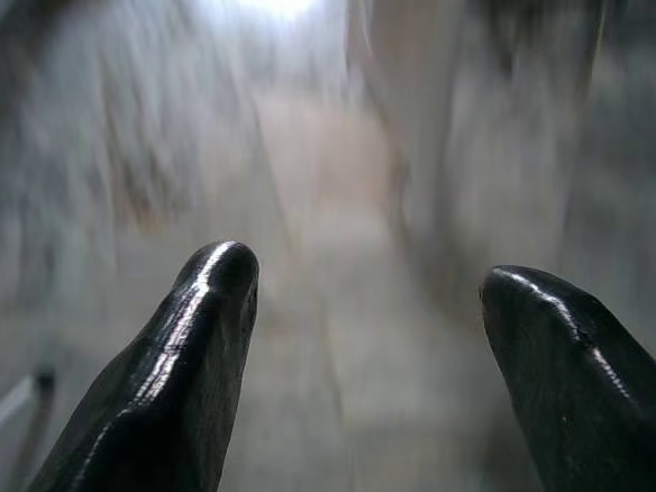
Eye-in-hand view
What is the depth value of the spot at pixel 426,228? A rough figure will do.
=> Approx. 81 centimeters.
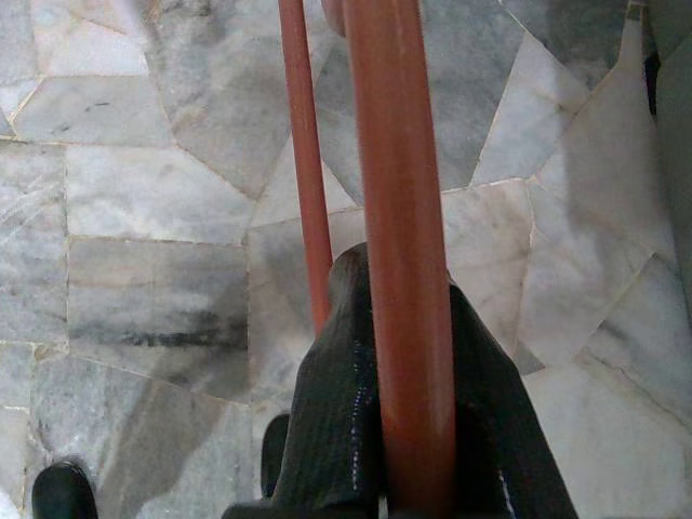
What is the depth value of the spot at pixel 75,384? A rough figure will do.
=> Approx. 63 centimeters.
